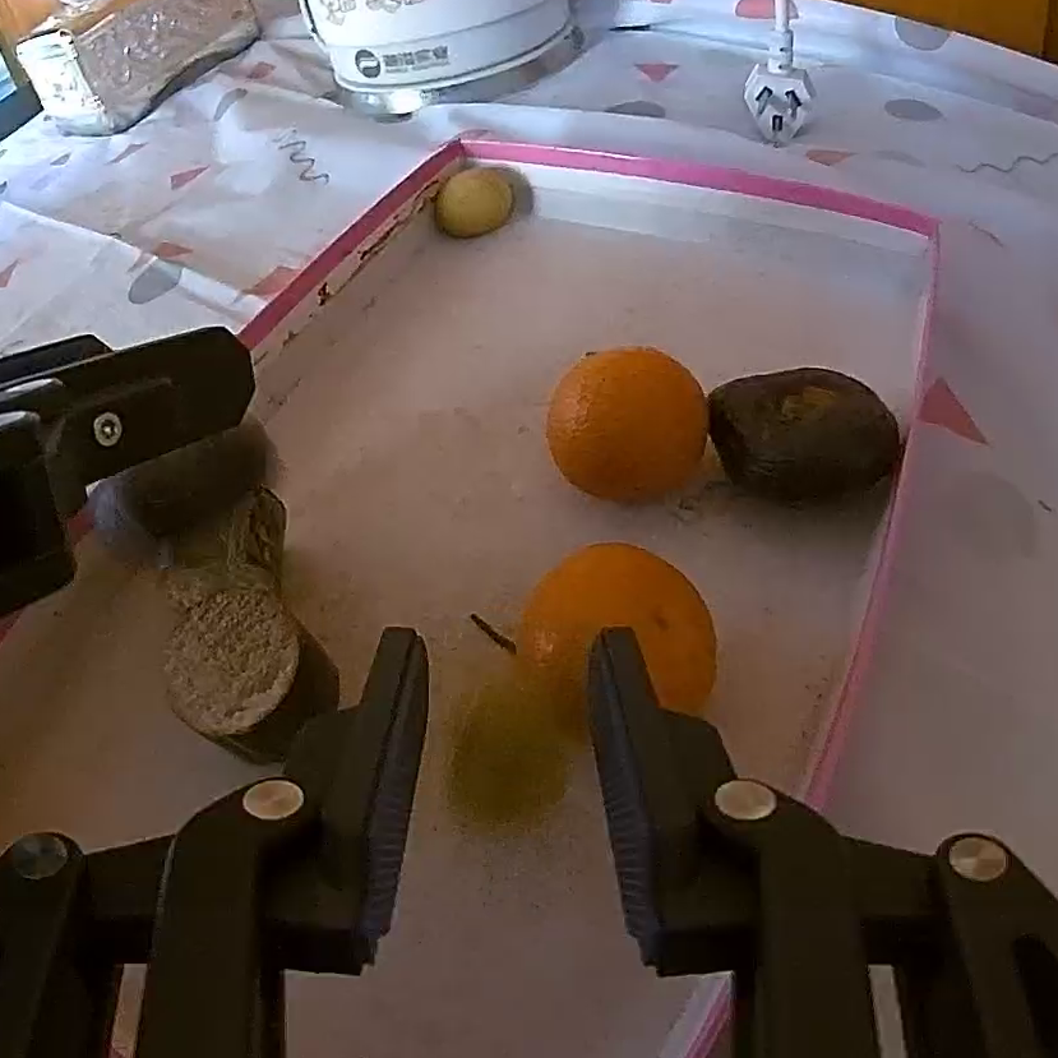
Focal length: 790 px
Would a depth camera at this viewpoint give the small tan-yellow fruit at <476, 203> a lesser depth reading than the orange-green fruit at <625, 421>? no
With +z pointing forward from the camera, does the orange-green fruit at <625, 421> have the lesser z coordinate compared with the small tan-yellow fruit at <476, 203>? yes
